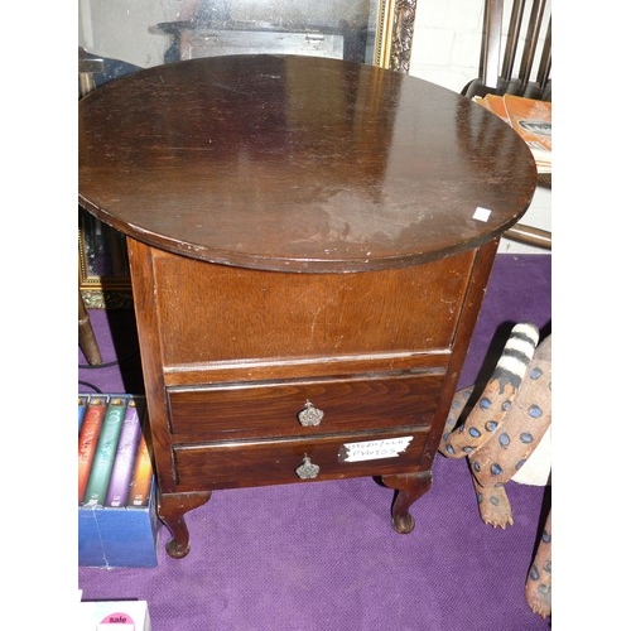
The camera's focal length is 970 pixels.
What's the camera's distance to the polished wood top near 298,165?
126.7 centimeters
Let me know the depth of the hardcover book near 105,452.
158.8 centimeters
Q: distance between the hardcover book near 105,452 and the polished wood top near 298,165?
61.9 centimeters
